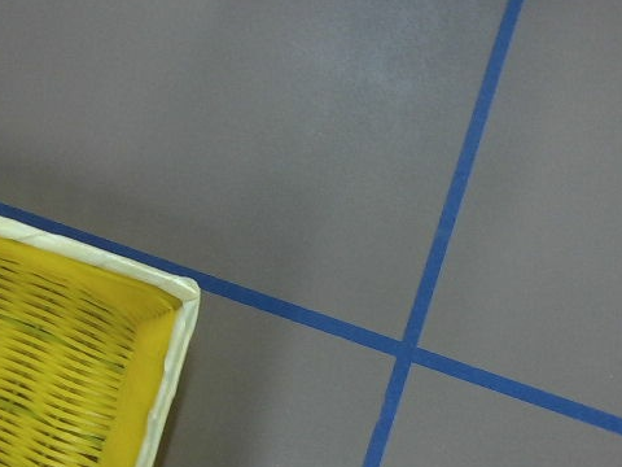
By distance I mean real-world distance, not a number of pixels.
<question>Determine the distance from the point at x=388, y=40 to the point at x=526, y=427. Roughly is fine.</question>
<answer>11 in</answer>
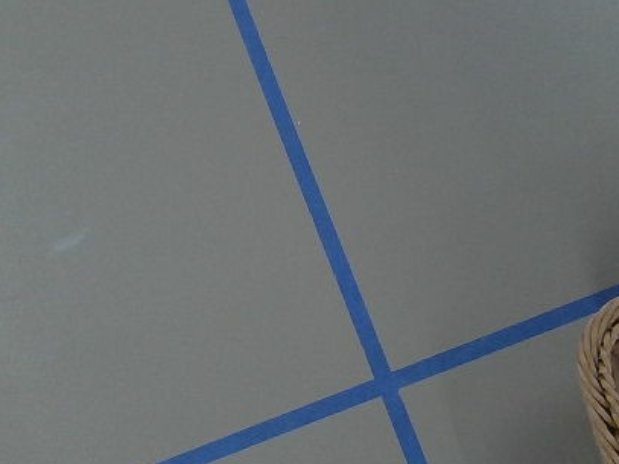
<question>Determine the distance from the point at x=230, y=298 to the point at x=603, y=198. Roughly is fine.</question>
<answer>9 in</answer>
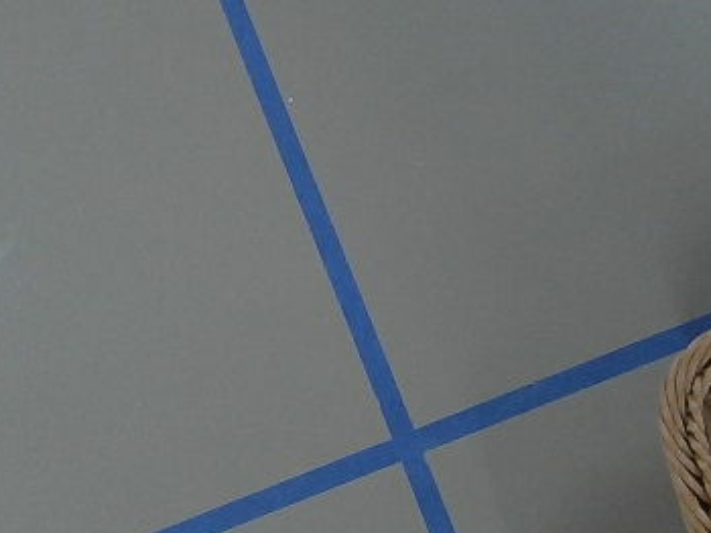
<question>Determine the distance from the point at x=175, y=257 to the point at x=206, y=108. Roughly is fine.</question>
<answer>3 in</answer>
